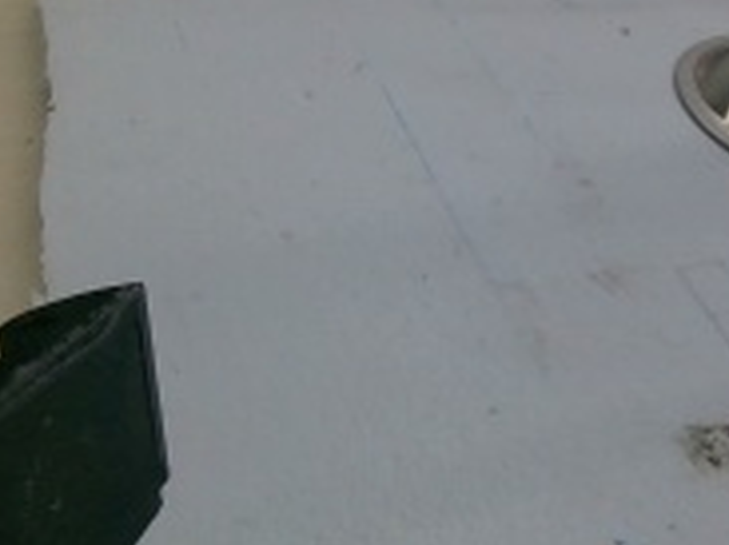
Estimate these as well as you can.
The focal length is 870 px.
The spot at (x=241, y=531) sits 224 mm from the camera.
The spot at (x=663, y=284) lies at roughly 300 mm from the camera.
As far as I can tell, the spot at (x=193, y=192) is 320 mm from the camera.
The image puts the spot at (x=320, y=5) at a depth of 431 mm.
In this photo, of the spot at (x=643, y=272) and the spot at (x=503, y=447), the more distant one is the spot at (x=643, y=272).
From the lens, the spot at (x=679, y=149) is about 365 mm away.
